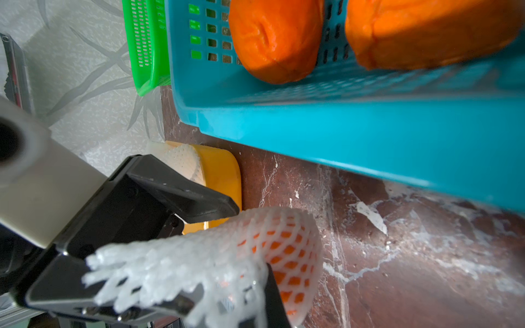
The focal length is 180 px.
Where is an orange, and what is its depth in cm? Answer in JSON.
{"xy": [276, 29], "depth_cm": 11.7}
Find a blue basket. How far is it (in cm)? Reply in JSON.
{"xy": [423, 128], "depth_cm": 3.6}
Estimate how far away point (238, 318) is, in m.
0.062
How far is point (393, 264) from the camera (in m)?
0.135
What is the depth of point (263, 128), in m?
0.073
